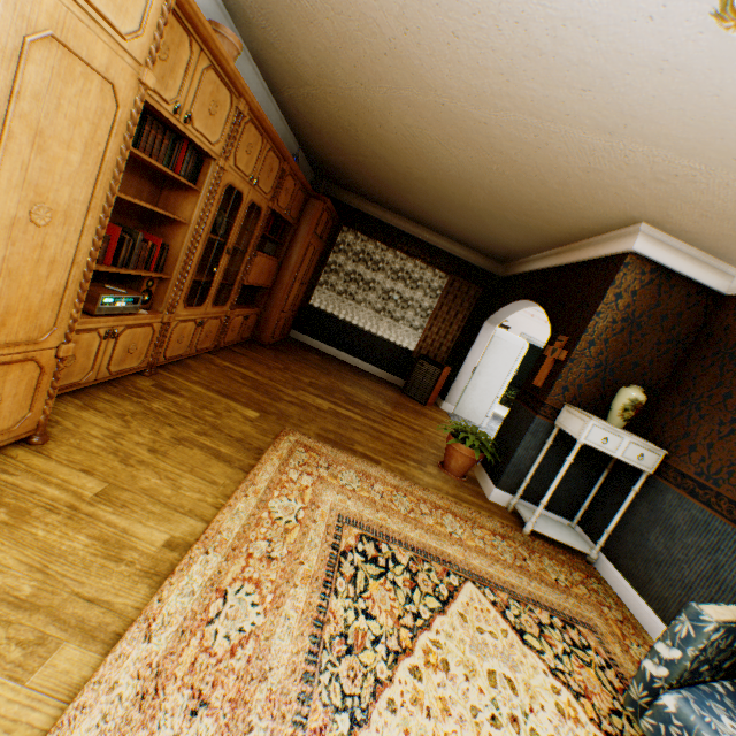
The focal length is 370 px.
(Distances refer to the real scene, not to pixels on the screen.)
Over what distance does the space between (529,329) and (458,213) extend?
17.3 feet

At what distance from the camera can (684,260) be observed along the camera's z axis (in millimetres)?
3584

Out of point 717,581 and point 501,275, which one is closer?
point 717,581

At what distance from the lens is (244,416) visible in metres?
3.49

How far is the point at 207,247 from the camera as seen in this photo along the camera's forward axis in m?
4.20

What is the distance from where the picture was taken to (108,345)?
8.98 feet

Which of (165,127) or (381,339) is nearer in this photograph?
(165,127)

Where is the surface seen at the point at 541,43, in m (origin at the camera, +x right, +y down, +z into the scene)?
(0.98, -1.85, 2.09)

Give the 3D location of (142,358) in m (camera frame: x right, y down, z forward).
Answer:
(-1.99, -0.09, 3.24)

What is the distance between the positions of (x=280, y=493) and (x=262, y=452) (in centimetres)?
57

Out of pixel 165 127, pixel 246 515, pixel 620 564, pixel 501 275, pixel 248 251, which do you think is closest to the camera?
pixel 246 515

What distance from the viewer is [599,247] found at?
4172 millimetres

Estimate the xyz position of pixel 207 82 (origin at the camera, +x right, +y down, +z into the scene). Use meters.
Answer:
(-1.10, -1.96, 2.53)

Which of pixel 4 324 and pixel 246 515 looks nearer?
pixel 4 324

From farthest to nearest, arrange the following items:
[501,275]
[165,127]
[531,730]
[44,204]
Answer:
[501,275] → [165,127] → [531,730] → [44,204]

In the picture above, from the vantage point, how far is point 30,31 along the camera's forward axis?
1.24 metres

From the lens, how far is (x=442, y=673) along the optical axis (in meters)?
1.78

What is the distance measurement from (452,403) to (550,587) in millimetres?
4997

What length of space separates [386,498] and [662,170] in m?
3.25

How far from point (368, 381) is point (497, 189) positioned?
4113mm

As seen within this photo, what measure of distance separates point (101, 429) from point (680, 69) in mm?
3901

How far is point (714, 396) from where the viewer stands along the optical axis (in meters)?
3.33

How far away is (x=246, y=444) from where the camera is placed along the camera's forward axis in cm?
304
